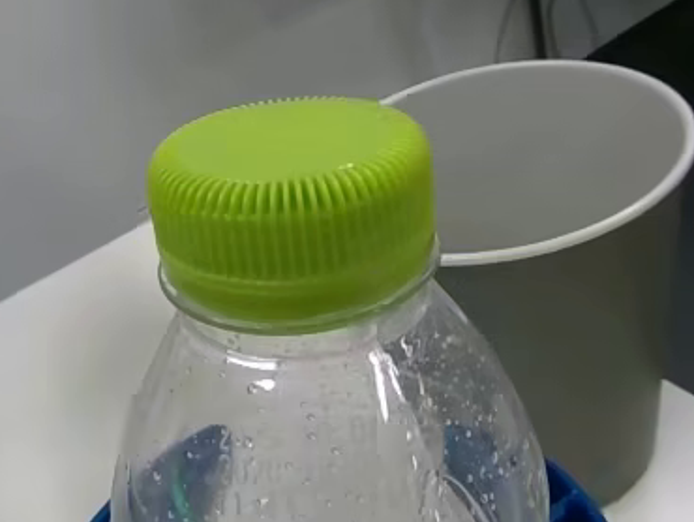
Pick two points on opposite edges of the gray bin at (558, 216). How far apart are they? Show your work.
True span ≈ 26.6 cm
Edge pixels: (526, 62), (646, 467)
Span in the image = √((646 - 526)² + (467 - 62)²) = 422 px
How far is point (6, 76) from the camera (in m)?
1.553
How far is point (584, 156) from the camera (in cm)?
48.1
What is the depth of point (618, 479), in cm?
44.4
